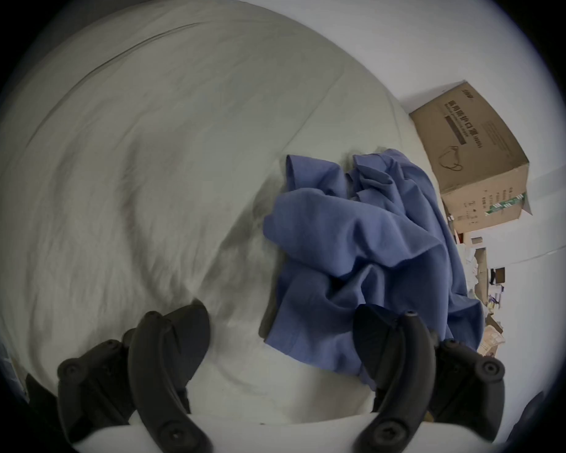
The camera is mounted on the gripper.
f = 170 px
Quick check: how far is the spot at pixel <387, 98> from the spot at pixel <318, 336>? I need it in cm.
Somewhere around 77.0 cm.
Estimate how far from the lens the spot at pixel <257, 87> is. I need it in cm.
It's roughly 14.1 cm from the lens.
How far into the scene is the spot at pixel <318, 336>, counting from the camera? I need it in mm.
It's 90 mm away.
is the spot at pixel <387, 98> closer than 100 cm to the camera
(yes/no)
Yes
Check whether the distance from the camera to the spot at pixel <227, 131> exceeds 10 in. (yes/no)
No
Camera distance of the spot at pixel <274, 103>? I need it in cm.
That's 14.6 cm.
